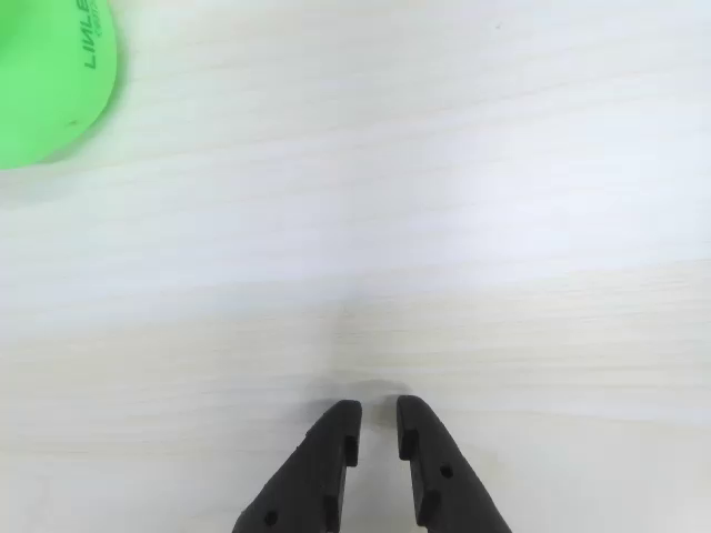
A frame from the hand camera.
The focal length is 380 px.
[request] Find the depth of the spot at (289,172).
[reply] Approximately 12.1 cm.
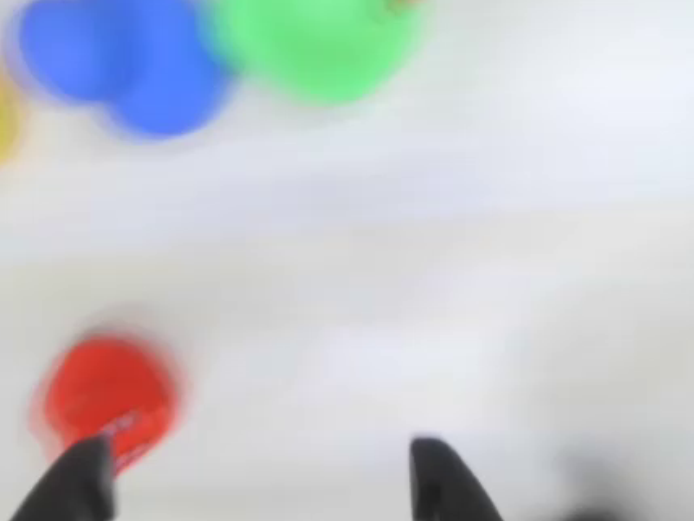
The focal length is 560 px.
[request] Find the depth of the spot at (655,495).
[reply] Approximately 21.6 cm.
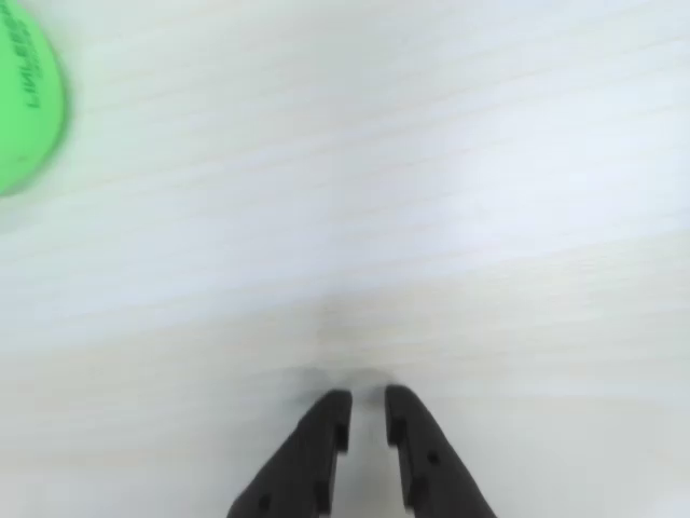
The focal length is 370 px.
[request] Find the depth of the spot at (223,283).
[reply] Approximately 12.5 cm.
